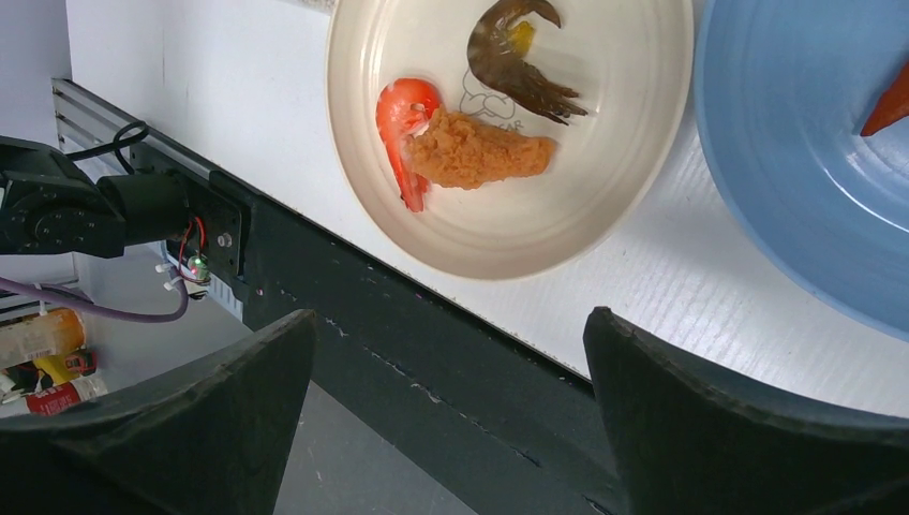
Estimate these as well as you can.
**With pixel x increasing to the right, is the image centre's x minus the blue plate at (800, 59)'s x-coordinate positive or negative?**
Negative.

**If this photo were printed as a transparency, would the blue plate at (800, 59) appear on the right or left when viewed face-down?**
Left.

